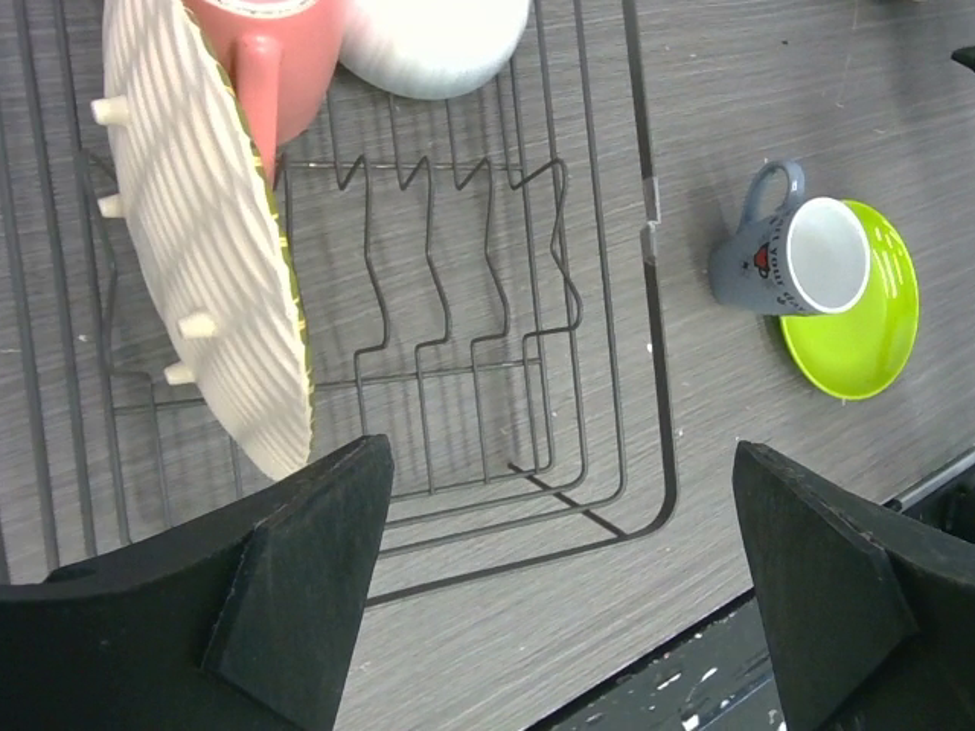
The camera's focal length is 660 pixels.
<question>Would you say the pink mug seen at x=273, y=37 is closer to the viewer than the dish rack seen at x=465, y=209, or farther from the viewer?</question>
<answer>closer</answer>
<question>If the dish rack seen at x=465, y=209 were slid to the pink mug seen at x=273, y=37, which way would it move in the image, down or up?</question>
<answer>up</answer>
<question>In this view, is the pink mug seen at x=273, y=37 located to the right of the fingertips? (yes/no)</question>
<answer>No</answer>
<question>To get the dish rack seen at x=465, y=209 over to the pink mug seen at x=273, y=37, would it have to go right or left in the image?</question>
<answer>left</answer>
